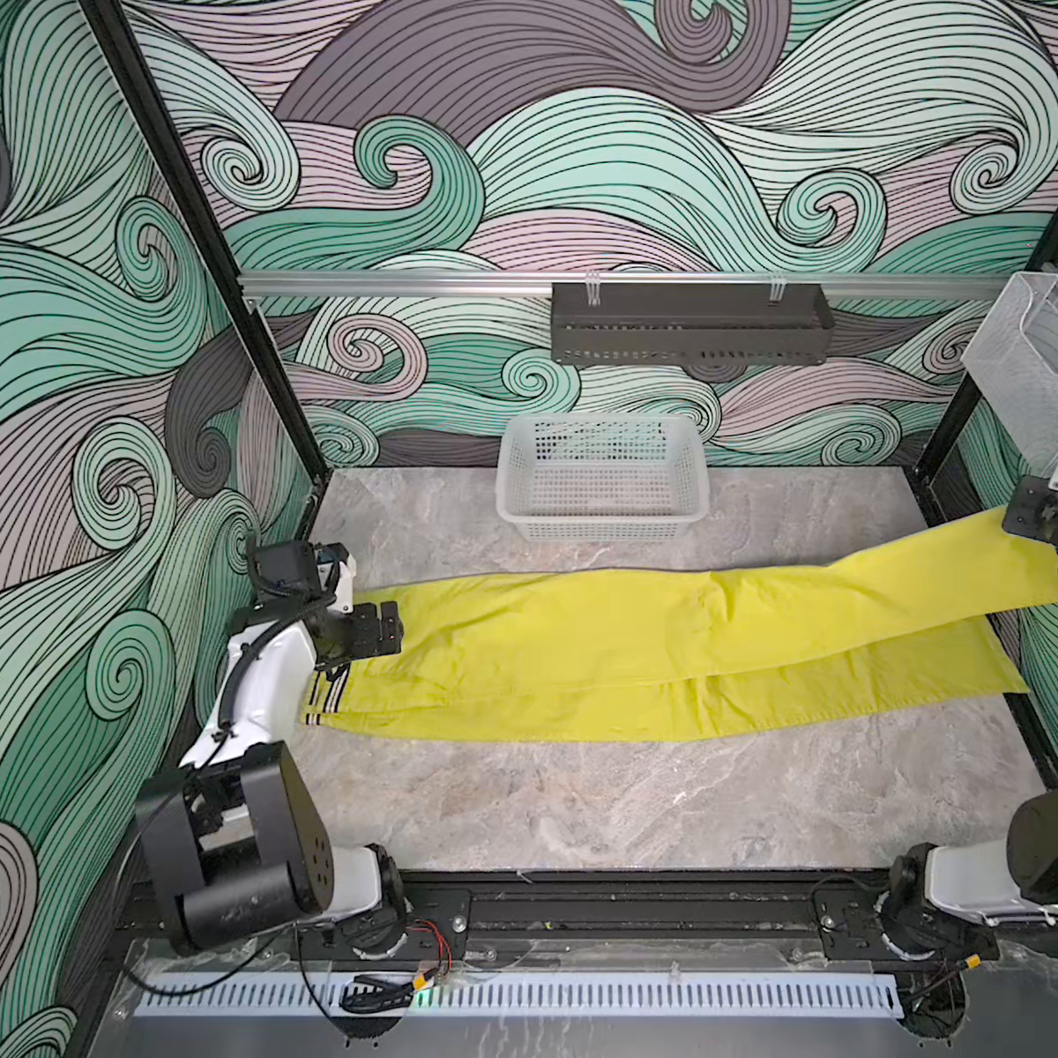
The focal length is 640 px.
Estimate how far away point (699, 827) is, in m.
0.827
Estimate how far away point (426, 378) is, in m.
1.126
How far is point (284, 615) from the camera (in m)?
0.601
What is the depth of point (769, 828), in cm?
82.5
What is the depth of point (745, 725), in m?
0.904
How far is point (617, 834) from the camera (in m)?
0.819
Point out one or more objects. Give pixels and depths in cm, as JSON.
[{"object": "white plastic mesh basket", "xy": [567, 479], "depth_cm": 121.4}, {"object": "white slotted cable duct", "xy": [223, 994], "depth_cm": 71.1}]
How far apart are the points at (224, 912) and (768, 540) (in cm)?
92.8
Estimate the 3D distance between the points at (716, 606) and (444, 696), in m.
0.432
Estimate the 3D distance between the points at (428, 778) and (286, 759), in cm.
46.7
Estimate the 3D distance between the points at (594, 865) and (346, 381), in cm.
87.1
